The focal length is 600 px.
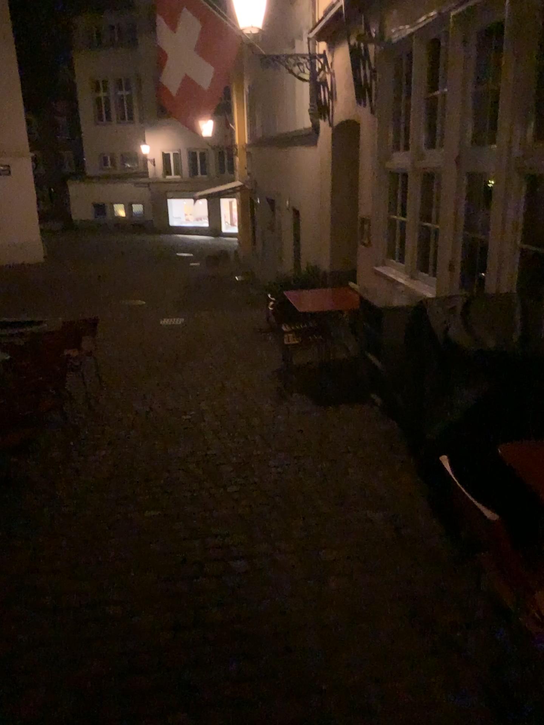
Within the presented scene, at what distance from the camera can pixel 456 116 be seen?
13.8 feet

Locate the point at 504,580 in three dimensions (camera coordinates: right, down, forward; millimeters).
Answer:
(660, 639, 1703)

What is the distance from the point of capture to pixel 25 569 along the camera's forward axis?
9.20ft

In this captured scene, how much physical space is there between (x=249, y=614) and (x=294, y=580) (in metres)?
0.30

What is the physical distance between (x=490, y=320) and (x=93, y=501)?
2417 millimetres

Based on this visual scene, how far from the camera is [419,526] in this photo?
9.93 ft

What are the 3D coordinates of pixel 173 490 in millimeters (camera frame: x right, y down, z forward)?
(-593, 820, 3645)

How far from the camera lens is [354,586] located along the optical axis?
8.34 ft

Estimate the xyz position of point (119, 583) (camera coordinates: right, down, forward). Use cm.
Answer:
(-67, 102, 268)

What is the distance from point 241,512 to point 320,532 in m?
0.50

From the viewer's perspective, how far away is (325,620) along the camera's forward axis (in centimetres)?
234

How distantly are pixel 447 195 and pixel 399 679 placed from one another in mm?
3454

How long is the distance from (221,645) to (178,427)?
2.58 meters

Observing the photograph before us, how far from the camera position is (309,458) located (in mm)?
3998

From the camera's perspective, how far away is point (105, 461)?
4.12 metres

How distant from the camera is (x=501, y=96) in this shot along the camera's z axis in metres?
3.53

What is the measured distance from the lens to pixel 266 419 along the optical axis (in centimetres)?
482
